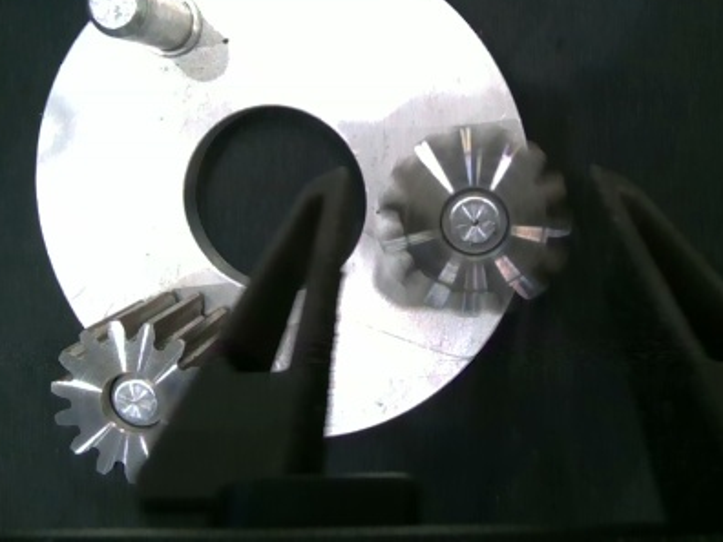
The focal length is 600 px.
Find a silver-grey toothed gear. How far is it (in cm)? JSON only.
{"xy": [475, 223], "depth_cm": 12.7}
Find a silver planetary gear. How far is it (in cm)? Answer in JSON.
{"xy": [126, 362], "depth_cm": 14.1}
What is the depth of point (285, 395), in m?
0.073
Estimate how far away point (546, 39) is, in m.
0.155
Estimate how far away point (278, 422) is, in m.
0.070
